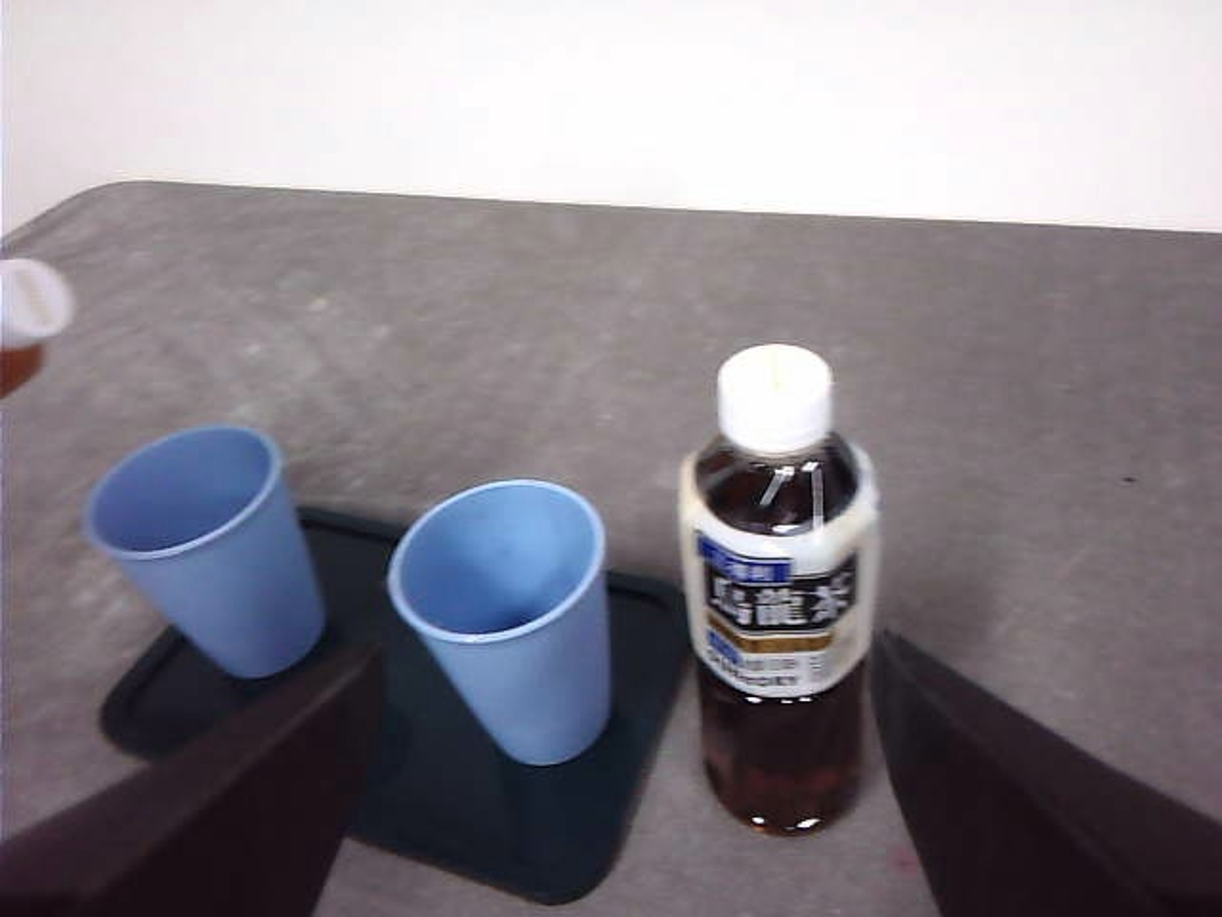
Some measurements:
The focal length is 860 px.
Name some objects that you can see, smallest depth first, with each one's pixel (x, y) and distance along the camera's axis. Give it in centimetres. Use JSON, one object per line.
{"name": "bottle with white cap", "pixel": [779, 533], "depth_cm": 22.3}
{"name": "black tray", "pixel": [438, 791], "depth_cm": 32.1}
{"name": "blue plastic cup", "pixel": [503, 583], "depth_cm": 34.7}
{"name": "blue plastic cup", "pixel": [201, 522], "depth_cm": 38.6}

